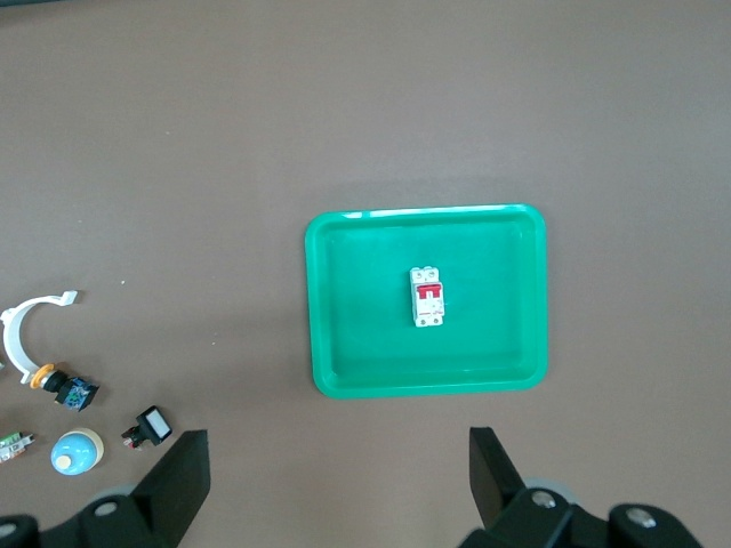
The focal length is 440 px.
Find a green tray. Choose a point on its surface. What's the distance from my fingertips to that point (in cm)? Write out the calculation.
Where the fingertips would meet: at (338, 436), depth ≈ 16.4 cm
Green tray: at (371, 353), depth ≈ 64.9 cm
Forward = object depth - fingertip depth = 64.9 - 16.4 = 48.5 cm
Right of the fingertips ≈ 1.6 cm
Down from the fingertips ≈ 5.4 cm
Straight-line distance = sqrt(forward^2 + right^2 + down^2) = sqrt(48.5^2 + 1.6^2 + 5.4^2) = 48.8 cm
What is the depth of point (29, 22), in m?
0.607
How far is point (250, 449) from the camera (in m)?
0.661
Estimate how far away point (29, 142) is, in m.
0.622
